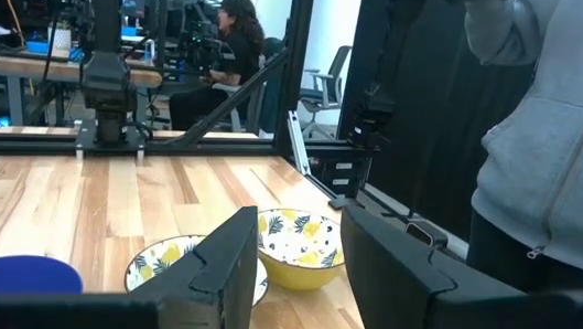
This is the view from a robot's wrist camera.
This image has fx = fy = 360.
Report the depth value at pixel (279, 189). Report lengths in m. A rough figure will do.
=> 0.65 metres
Can you estimate how far pixel (379, 256) is from pixel (428, 44) (m)? A rough figure will do.
=> 2.79 metres
Estimate how far from the lens pixel (424, 263) is. Report lengths in m. A rough figure will do.
=> 0.07 metres
hey which is further back, pixel (428, 44) or pixel (323, 39)
=> Pixel (323, 39)
